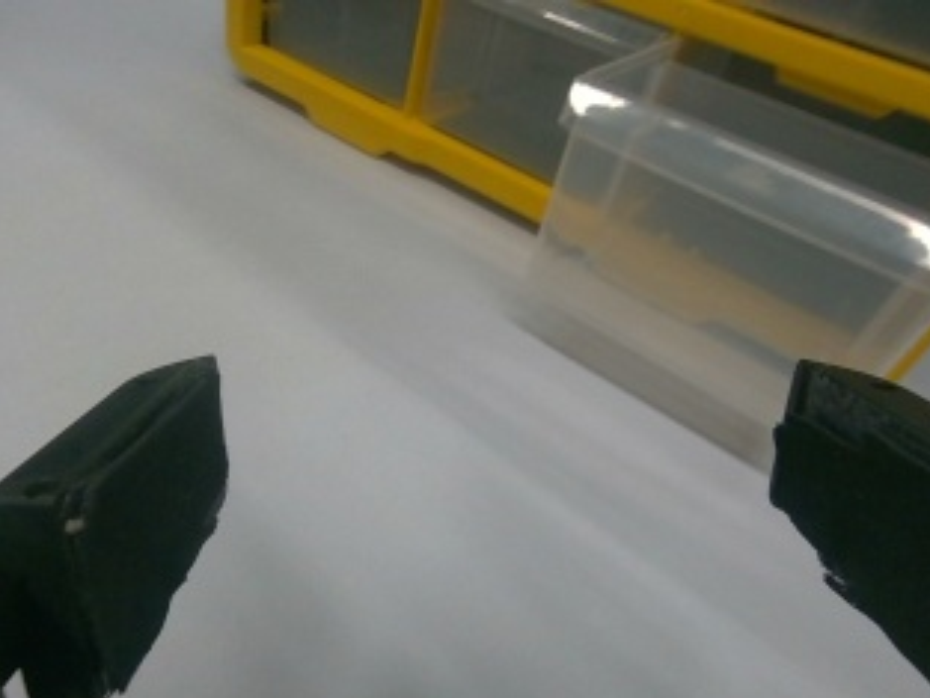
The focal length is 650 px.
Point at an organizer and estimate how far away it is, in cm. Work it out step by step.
Pixel: (765, 242)
Edge pixels: (555, 198), (927, 331)
Span in pixels = √((927 - 555)² + (331 - 198)²) = 395 px
True span ≈ 11.2 cm
Depth = focal length · true span / span in pixels = 650 · 11.2 / 395 = 18.4 cm
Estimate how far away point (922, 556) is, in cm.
6.9
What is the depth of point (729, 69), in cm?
24.8
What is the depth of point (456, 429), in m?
0.22
